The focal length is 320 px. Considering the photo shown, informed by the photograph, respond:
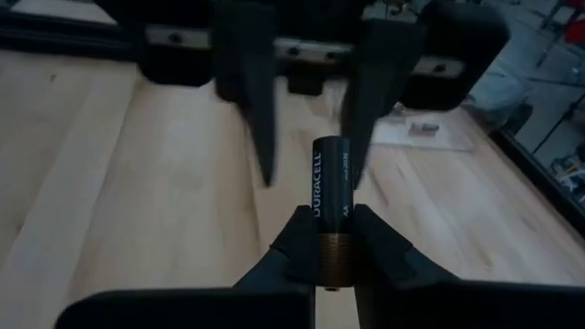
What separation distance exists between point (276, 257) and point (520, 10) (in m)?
5.488

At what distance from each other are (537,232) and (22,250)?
0.500 m

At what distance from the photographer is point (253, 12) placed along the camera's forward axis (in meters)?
0.140

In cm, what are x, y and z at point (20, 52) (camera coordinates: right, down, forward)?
(-34.6, -14.2, 40.9)

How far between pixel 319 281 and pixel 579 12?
14.833 ft

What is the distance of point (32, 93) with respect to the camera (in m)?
0.359

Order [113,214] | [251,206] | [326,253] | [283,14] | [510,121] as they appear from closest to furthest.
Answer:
[326,253] < [283,14] < [113,214] < [251,206] < [510,121]

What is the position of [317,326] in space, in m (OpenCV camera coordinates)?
(0.019, 0.121, 0.241)

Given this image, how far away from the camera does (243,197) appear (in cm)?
31.6

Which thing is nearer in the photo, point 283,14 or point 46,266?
point 283,14

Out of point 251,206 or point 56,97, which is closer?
point 251,206

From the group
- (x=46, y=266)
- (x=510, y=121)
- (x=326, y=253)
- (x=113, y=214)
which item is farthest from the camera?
(x=510, y=121)

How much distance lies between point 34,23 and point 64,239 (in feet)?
1.131

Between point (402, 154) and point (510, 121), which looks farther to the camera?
point (510, 121)

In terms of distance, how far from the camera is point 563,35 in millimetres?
3352

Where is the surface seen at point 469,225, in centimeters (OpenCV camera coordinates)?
(19.5, 6.8, 35.2)

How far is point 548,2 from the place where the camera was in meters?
3.836

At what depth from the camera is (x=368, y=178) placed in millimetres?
375

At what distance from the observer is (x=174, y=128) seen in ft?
1.201

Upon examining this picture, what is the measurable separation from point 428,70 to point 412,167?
251 millimetres

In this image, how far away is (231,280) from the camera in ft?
0.833

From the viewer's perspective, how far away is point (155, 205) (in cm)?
28.8

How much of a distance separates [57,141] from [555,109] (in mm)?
3423
